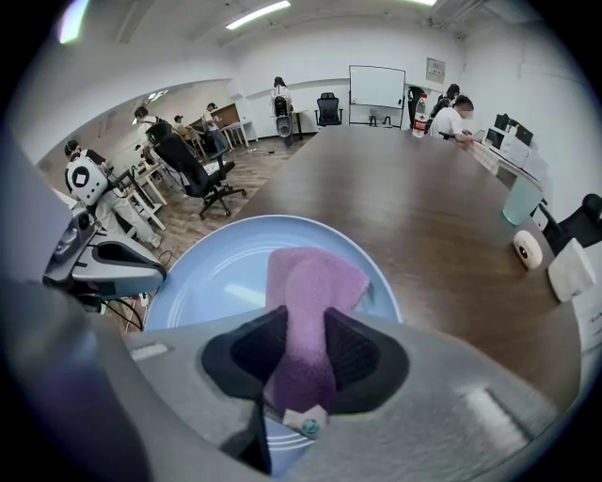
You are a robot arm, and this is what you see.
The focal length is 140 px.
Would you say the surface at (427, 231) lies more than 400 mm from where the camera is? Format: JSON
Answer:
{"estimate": false}
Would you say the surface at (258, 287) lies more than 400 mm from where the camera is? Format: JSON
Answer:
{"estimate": false}
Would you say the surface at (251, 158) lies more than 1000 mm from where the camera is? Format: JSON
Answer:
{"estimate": true}
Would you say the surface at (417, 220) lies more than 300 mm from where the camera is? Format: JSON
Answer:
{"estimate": false}
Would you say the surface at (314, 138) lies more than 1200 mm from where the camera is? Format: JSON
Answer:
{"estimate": false}
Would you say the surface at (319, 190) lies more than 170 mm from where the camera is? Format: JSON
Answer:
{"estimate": true}
